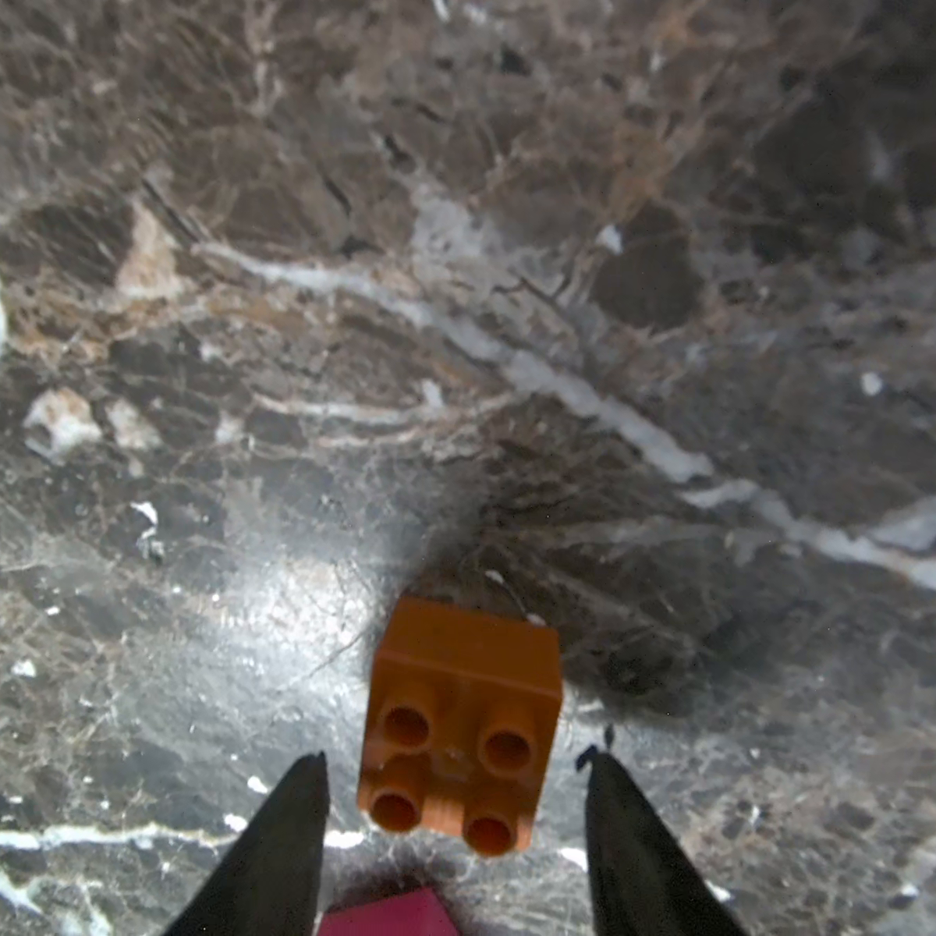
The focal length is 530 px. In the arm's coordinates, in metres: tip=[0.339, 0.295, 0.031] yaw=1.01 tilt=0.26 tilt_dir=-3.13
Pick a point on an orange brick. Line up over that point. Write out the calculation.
Orange brick: pixel (467, 673)
Where the gripper would land: (453, 780)
Offset right in the image ~ 0.003 m
Offset up in the image ~ 0.023 m
Image right, in the arm's axes = (cos(yaw), sin(yaw)) = (cos(1.01), sin(1.01)) = (0.532, 0.847)
Image up, in the arm's axes = (-sin(yaw), cos(yaw)) = (-0.847, 0.532)
Move = offset right * image right + offset up * image up = 0.003 * (0.532, 0.847) + 0.023 * (-0.847, 0.532) = (-0.018, 0.015) m
Goal = tip + move = (0.339, 0.295) + (-0.018, 0.015) = (0.321, 0.310) m
Length of the move = sqrt((-0.018)**2 + 0.015**2) = 0.023 m
Lined up before moving (within 0.02 m)? 0.023 >= 0.02, so no
